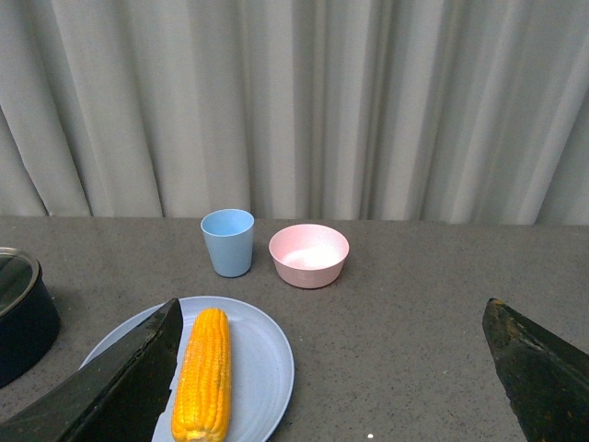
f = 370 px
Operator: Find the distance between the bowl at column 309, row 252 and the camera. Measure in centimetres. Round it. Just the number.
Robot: 60
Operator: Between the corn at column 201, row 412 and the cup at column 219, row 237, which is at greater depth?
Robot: cup
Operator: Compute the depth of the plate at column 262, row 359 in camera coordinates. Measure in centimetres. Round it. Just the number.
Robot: 41
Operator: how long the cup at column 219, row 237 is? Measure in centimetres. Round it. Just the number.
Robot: 10
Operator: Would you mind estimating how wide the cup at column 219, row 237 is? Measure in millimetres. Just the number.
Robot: 65
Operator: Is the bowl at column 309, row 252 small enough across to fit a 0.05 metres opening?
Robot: no
